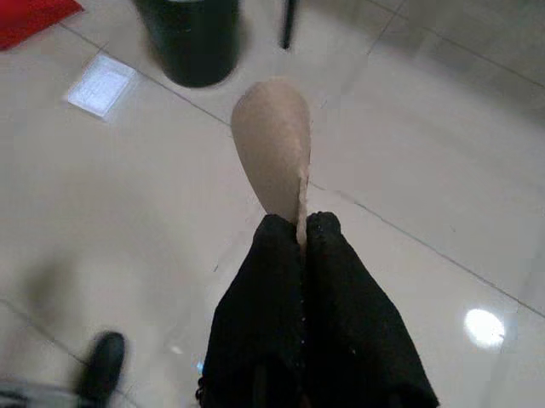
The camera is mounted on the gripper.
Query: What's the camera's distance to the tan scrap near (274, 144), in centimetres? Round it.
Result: It's 11cm away.
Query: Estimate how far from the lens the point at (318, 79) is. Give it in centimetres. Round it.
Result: Somewhere near 88cm.
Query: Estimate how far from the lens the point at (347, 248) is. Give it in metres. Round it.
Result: The point at (347, 248) sits about 0.08m away.
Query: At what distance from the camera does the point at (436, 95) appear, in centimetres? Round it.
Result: The depth is 88cm.
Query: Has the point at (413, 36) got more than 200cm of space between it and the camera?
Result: no
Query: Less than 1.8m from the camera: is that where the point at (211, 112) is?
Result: yes
